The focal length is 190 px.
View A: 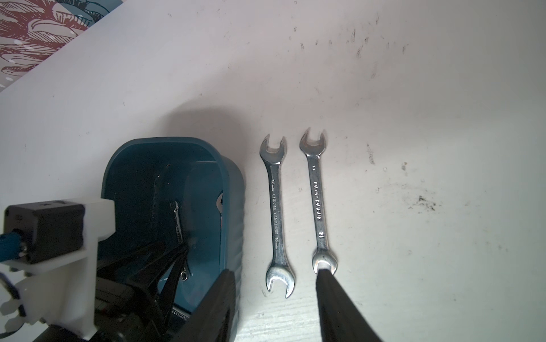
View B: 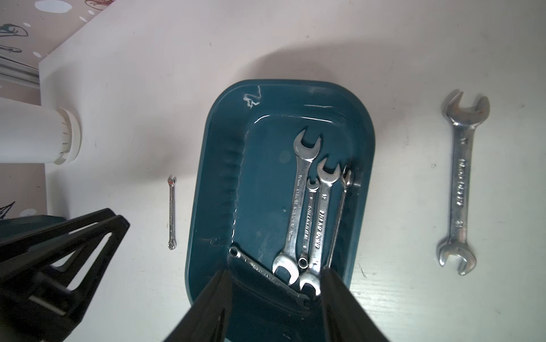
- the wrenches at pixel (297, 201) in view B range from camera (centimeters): 23
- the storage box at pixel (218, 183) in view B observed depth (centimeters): 23
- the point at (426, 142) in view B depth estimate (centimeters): 19
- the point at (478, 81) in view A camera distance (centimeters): 19
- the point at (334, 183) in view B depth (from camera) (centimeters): 22
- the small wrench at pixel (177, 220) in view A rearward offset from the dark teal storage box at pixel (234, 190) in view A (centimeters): 7
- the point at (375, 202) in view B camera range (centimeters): 20
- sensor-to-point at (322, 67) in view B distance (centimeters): 23
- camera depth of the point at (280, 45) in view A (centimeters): 25
